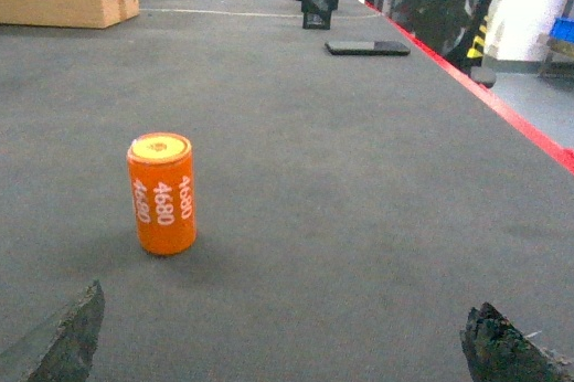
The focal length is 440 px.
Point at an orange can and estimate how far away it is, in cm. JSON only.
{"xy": [159, 157], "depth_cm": 30.0}
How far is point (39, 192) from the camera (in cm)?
41.7
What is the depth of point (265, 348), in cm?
26.9
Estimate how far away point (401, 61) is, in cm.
90.8
